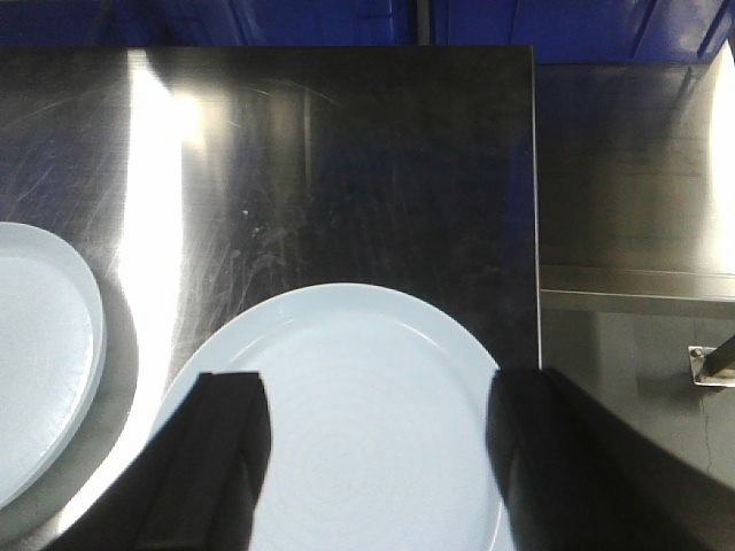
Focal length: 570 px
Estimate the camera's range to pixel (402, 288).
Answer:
I'd say 12.9 inches.
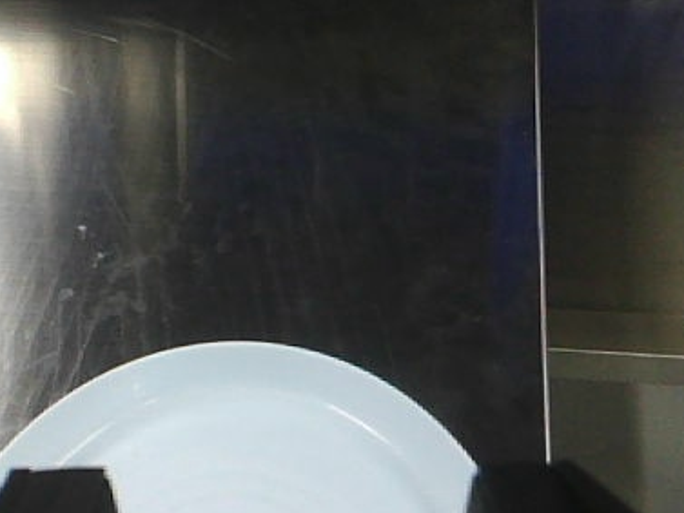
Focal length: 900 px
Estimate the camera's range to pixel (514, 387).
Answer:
I'd say 12.5 inches.
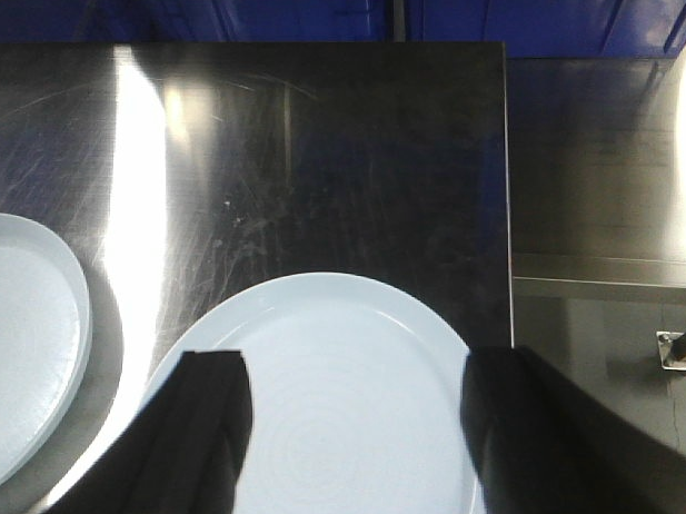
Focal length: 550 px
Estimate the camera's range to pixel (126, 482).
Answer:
I'd say 3.0 inches.
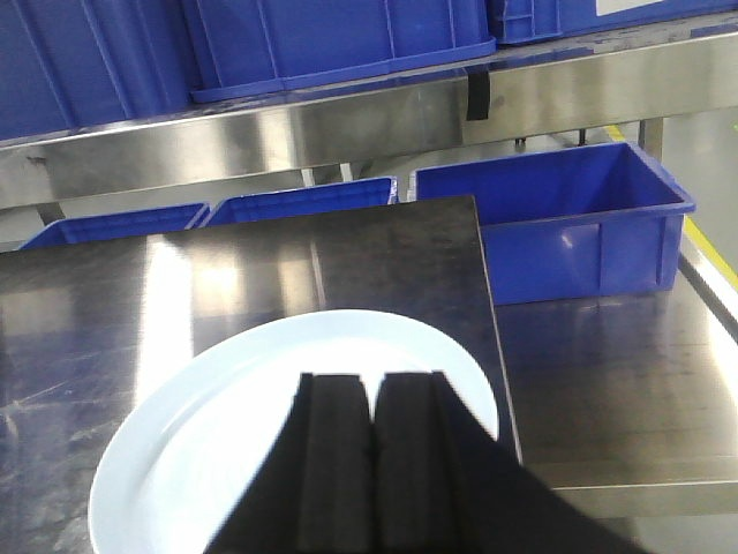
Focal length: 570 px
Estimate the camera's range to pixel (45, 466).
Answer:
I'd say 11.9 inches.
